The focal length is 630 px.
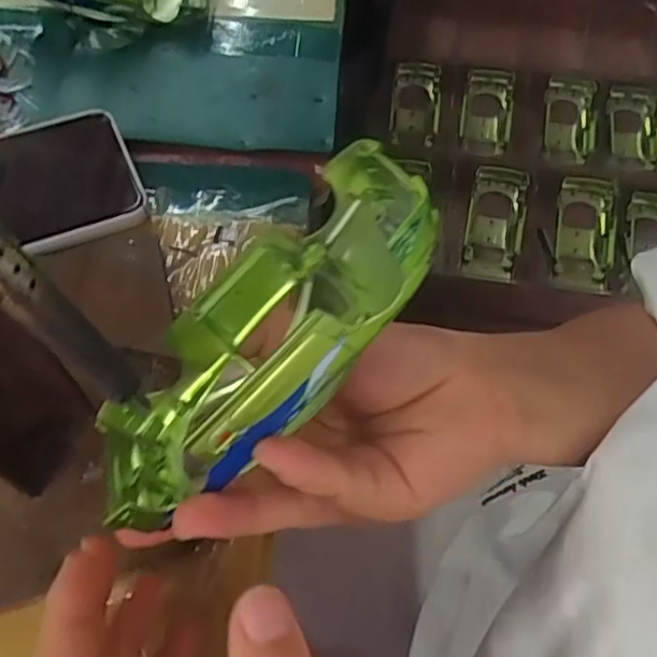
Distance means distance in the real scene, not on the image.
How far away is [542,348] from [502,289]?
309 mm

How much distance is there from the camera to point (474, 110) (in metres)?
0.692

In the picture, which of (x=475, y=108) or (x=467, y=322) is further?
(x=475, y=108)

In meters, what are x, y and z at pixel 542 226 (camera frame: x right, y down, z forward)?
(0.209, -0.100, 0.613)

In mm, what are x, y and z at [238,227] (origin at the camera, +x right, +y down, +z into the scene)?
(-46, -52, 321)

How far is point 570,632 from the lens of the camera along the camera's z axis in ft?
0.693

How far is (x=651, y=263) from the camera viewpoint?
34.5cm

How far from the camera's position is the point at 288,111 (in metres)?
0.365

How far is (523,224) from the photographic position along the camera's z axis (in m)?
0.613

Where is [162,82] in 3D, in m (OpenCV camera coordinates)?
(-0.100, -0.149, 0.375)

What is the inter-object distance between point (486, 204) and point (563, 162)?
0.092 metres

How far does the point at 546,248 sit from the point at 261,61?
1.152ft

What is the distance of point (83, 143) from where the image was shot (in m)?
0.328

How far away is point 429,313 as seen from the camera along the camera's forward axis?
60.0cm

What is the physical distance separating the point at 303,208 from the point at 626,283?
1.217 ft

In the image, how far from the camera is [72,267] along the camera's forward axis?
287 millimetres

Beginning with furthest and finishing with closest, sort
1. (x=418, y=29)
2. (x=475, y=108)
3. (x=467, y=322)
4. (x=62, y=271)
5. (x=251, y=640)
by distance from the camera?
(x=418, y=29) > (x=475, y=108) > (x=467, y=322) > (x=62, y=271) > (x=251, y=640)

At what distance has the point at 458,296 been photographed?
0.576m

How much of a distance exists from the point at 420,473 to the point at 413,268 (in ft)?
0.255

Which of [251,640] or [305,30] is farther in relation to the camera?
[305,30]

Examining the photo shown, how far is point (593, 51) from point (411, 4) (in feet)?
0.785

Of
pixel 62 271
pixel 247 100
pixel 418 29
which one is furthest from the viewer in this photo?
pixel 418 29
